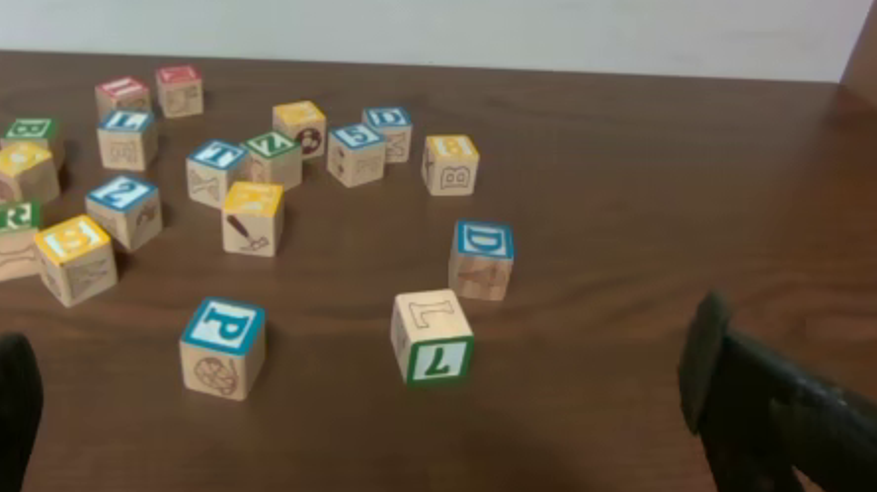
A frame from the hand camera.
The green-lettered cube located at (431, 336): how far in front of the fingers, along the direction the hand points?
Answer: 6.1 in.
Should you shift left or right to be lined up with the green-lettered cube located at (431, 336)?
Answer: Right.
Is the yellow-faced cube located at (255, 200) at a distance of less than 20 in from the tips of the gripper fingers?
Answer: Yes.
